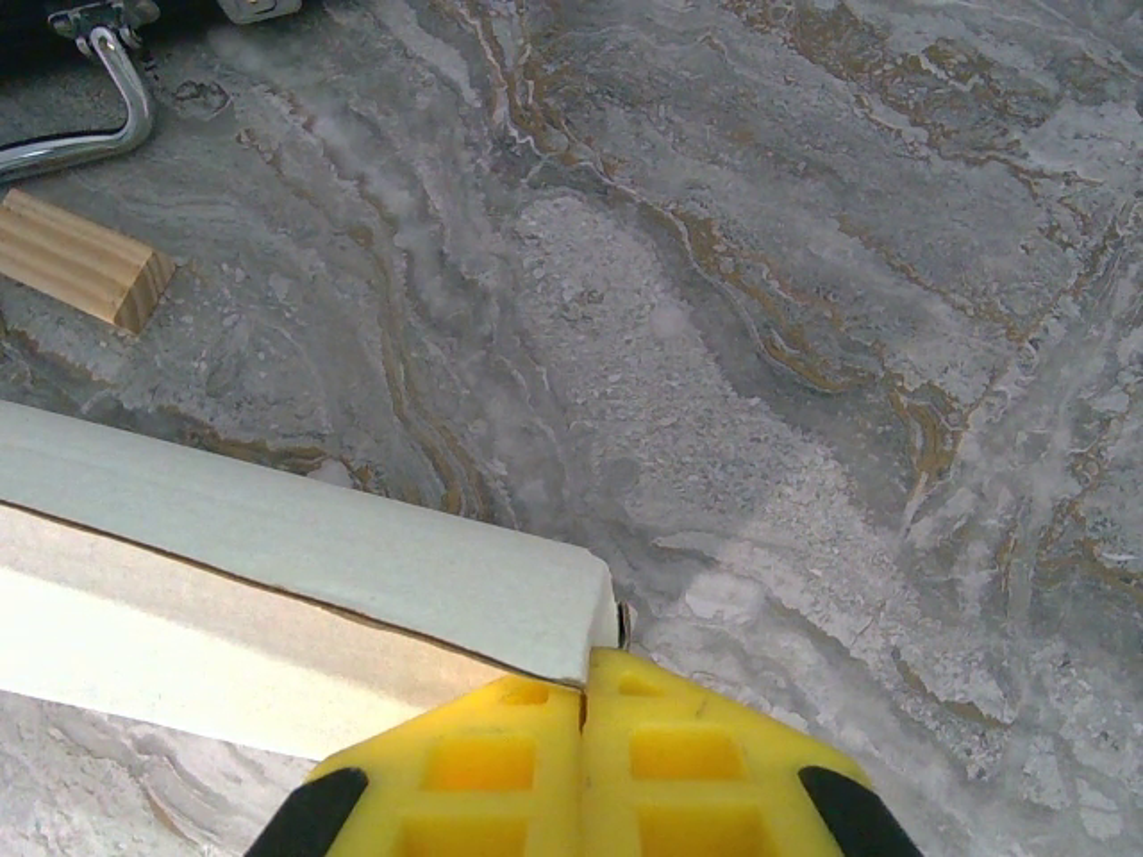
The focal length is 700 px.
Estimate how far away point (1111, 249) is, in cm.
23.5
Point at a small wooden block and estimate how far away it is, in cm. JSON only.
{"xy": [61, 254], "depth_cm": 23.8}
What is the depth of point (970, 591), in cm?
21.8
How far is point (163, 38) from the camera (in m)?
0.268
